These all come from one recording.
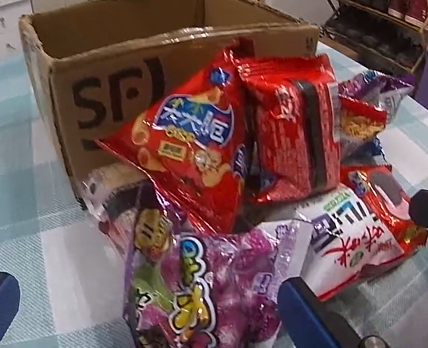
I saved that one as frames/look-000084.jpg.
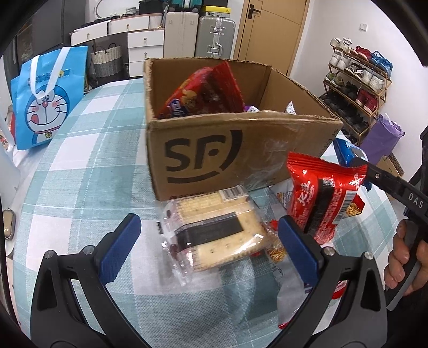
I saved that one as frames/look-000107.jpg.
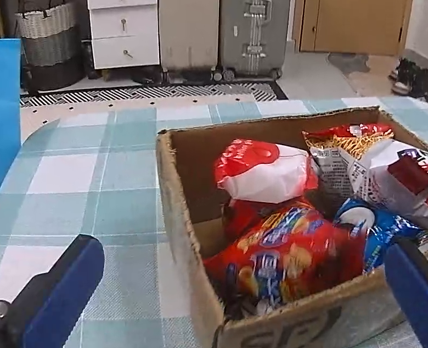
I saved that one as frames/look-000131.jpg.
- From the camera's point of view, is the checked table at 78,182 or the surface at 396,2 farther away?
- The surface at 396,2
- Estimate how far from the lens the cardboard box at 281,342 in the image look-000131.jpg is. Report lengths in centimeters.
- 14.9 centimeters
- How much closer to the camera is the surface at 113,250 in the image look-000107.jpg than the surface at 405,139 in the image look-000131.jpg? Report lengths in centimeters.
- 18.5 centimeters
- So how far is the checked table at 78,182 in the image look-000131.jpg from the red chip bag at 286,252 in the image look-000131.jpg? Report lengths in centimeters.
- 28.7 centimeters
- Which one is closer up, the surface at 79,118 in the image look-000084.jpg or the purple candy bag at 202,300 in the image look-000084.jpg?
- The purple candy bag at 202,300 in the image look-000084.jpg
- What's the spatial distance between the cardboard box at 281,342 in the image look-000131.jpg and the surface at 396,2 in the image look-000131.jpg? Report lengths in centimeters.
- 288.4 centimeters
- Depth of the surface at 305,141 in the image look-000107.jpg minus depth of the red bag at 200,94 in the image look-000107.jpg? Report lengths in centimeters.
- 3.5 centimeters
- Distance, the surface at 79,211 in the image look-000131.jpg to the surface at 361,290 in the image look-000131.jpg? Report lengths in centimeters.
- 28.2 centimeters
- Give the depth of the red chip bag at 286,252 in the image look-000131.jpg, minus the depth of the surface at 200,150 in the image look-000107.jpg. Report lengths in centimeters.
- 4.9 centimeters
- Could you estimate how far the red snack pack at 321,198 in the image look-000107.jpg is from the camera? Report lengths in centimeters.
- 8.9 centimeters
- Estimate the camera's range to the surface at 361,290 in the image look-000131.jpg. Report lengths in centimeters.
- 13.8 centimeters
